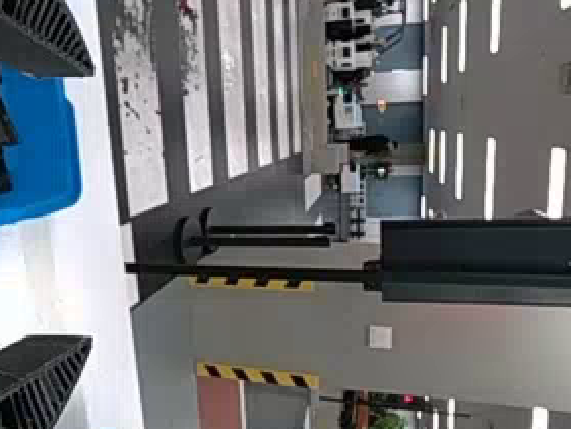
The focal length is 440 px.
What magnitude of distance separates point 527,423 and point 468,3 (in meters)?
6.347

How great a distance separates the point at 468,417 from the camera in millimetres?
6842

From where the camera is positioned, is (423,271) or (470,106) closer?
(423,271)

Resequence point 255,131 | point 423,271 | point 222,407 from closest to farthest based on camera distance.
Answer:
point 423,271, point 222,407, point 255,131

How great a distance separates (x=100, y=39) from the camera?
1.833m

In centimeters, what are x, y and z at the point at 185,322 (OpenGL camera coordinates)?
(-61.7, -66.4, -268.6)

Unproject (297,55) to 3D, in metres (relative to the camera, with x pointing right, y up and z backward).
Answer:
(0.167, 2.311, -6.366)

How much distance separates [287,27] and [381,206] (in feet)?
25.910

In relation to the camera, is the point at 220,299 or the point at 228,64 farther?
the point at 228,64

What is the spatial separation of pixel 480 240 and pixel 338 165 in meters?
5.699

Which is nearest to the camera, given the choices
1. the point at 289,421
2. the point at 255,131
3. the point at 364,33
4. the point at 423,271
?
the point at 423,271

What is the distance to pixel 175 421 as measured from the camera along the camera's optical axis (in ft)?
8.445

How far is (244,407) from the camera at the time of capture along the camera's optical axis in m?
3.743

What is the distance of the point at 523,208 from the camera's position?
4865 millimetres

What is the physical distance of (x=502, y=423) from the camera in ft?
18.117

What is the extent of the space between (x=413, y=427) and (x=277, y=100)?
8.267m

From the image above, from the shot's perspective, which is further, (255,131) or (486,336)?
(255,131)

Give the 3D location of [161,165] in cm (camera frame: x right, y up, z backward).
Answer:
(-69.5, 27.4, -241.1)

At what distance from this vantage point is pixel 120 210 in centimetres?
201.2

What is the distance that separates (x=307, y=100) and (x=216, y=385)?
512.7cm

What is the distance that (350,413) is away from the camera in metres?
9.791

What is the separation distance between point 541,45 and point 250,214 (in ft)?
10.707

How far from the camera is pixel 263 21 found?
449.0 cm
